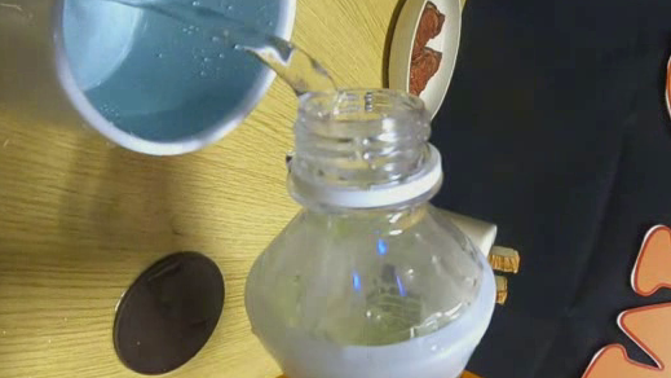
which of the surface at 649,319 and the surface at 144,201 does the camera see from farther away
the surface at 649,319
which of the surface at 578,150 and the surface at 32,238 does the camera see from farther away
the surface at 578,150
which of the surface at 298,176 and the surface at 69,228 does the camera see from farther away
the surface at 69,228
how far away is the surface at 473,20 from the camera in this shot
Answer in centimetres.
~69.9 centimeters
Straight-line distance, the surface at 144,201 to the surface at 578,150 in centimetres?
~61.0 centimeters
